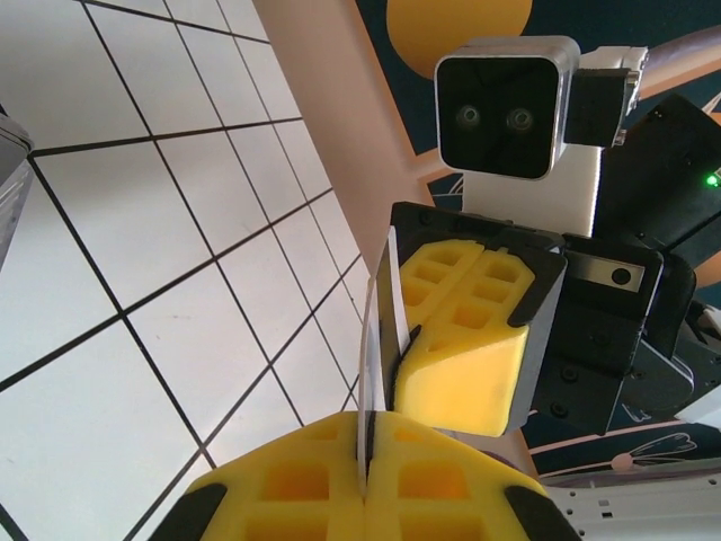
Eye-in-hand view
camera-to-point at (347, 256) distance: 59.2 cm.
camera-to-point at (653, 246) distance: 20.7 cm.
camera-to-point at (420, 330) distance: 12.0 cm.
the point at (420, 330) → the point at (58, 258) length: 21.6 cm.
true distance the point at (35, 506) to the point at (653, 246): 30.6 cm.
